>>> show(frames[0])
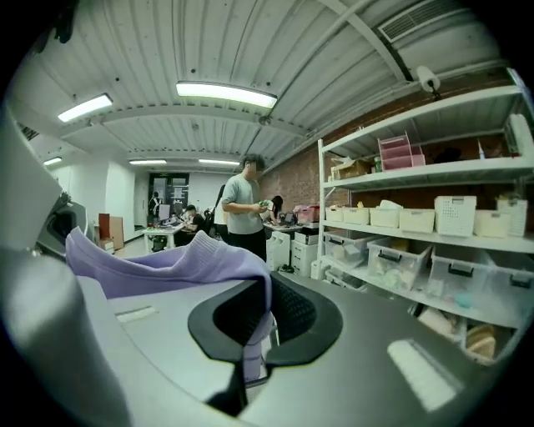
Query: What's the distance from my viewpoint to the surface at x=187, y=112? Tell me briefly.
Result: About 1.53 m.
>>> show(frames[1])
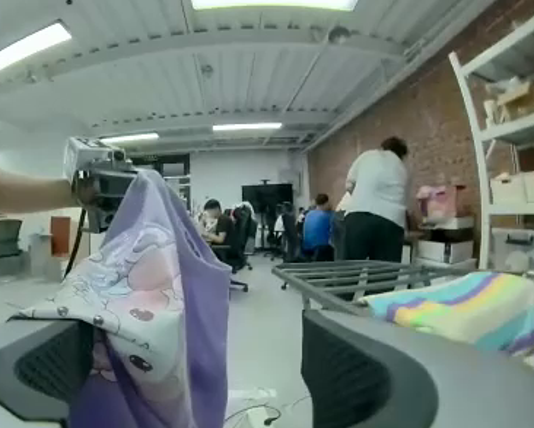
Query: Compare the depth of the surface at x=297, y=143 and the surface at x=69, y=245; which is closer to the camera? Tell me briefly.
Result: The surface at x=69, y=245.
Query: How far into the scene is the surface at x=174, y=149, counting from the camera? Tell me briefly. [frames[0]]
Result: 2.95 m, roughly.
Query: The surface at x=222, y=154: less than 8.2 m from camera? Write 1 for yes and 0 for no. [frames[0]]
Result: 1
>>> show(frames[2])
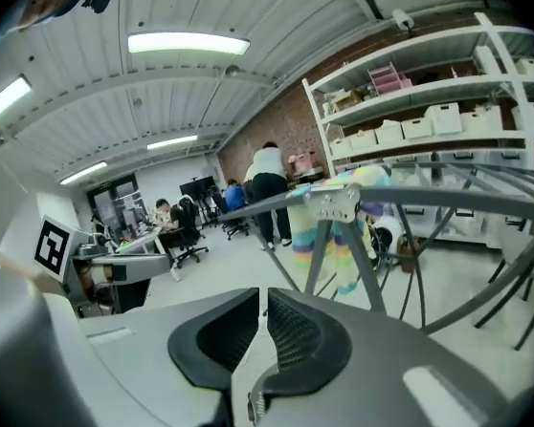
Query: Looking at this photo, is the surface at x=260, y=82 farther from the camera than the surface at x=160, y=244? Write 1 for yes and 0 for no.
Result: 1
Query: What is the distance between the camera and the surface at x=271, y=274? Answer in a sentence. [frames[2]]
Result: It's about 1.44 m away.
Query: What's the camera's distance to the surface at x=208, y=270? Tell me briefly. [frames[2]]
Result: 1.88 m or so.
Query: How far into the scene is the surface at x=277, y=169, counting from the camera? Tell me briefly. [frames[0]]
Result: About 3.79 m.
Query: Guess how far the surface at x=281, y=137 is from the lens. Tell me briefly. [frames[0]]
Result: Roughly 2.80 m from the viewpoint.
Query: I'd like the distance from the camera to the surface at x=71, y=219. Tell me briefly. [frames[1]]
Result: Roughly 2.53 m.
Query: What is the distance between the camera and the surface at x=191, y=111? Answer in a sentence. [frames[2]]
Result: Its depth is about 2.51 m.
